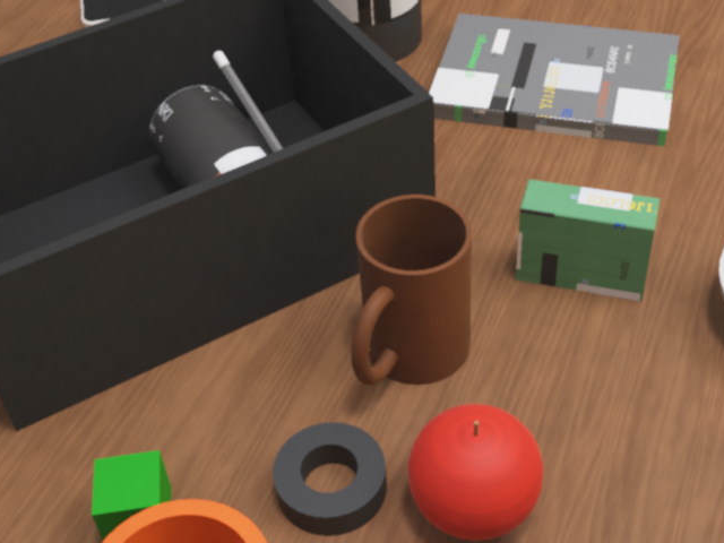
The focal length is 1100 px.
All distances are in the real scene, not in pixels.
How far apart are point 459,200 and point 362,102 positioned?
0.100 m

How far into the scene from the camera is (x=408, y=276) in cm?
60.4

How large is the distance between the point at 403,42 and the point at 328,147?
275 millimetres

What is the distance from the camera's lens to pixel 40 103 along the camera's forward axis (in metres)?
0.760

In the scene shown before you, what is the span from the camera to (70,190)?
0.814 m

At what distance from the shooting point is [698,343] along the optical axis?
68.1 centimetres

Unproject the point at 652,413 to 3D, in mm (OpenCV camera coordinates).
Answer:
(171, 84, 646)

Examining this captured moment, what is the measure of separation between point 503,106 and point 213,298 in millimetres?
287

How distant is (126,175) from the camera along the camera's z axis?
0.822 metres

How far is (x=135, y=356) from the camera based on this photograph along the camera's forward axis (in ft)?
2.227

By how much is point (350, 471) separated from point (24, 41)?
53.8cm

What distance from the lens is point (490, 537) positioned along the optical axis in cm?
57.1

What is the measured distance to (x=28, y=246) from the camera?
77.5cm

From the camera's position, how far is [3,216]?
0.798 meters

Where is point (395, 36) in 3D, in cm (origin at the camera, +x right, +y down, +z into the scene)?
(2.7, -19.0, 89.1)

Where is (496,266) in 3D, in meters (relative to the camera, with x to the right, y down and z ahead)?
(0.090, -0.003, 0.738)

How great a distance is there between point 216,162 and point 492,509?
0.305 meters
